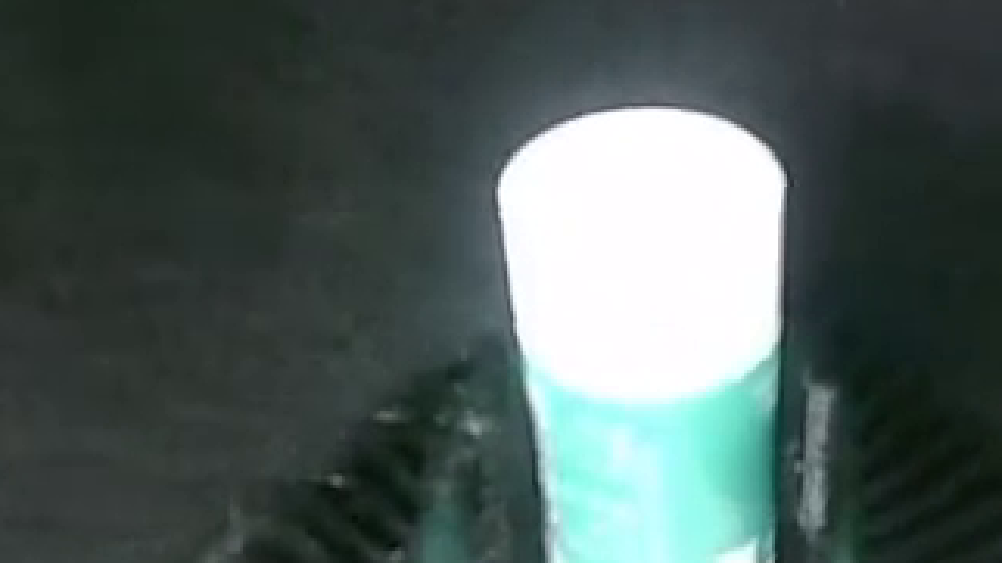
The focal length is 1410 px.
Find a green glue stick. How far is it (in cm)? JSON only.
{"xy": [642, 213], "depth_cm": 10.4}
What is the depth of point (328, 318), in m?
0.129
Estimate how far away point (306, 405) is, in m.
0.135
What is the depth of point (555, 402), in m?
0.113
